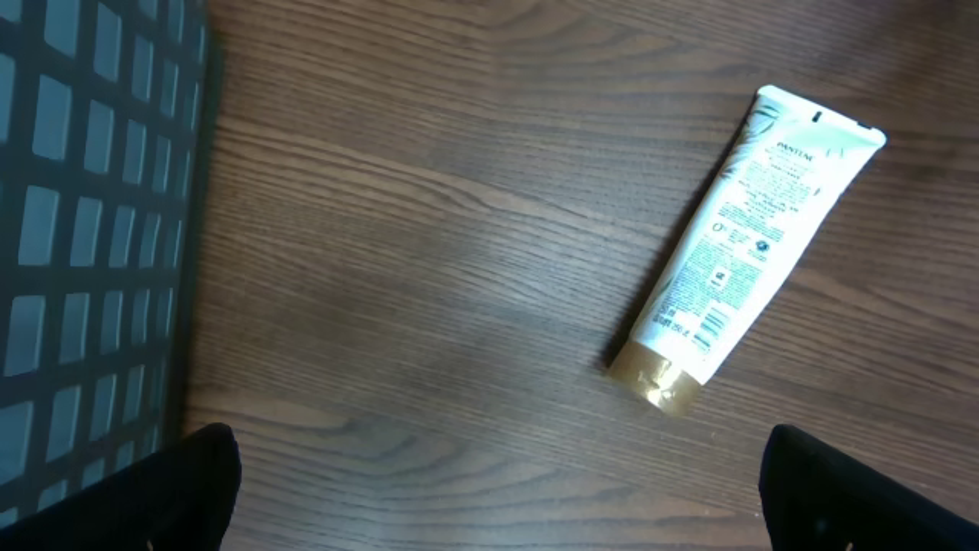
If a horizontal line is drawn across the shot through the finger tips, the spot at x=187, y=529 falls below it.
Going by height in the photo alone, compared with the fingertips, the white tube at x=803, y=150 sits higher.
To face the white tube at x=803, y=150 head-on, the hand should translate 183 millimeters to the right and 12 millimeters up.
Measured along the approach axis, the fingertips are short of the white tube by 221 millimeters.
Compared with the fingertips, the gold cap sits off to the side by 89 millimeters to the right.
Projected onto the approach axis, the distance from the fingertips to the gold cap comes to 148 millimeters.
